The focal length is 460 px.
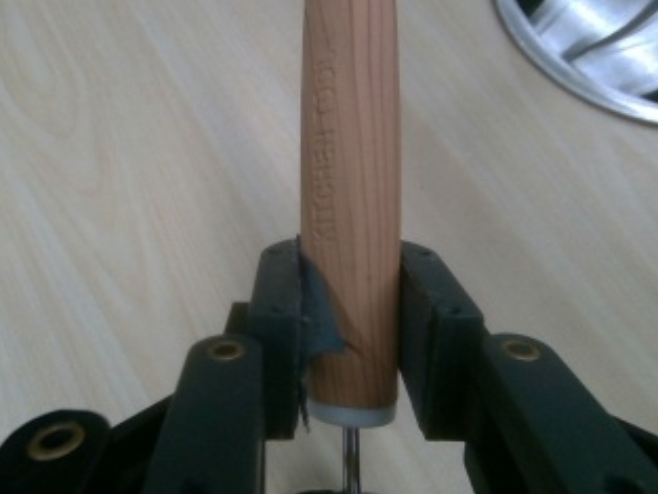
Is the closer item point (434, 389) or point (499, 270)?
point (434, 389)

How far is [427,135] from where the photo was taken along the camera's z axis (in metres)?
0.186

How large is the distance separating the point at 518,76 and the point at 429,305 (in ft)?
0.538

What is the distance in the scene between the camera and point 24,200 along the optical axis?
0.159 m

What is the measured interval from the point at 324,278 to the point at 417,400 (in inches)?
1.09

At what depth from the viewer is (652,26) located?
0.707ft

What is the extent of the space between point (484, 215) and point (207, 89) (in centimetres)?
12.1

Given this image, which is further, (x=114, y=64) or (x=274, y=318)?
(x=114, y=64)

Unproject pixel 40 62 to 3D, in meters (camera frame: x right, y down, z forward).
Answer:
(-0.120, -0.077, 0.182)

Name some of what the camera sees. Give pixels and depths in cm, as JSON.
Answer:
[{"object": "wooden handle", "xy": [352, 194], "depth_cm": 9.0}]

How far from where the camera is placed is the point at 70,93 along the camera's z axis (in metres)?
0.178

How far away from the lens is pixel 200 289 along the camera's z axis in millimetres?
153

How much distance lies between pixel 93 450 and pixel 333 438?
0.320 ft

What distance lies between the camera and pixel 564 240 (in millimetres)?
173

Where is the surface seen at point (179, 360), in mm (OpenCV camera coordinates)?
(-48, 36, 143)

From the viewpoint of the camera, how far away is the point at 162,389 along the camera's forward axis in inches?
5.50

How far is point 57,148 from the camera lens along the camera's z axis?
0.168 m
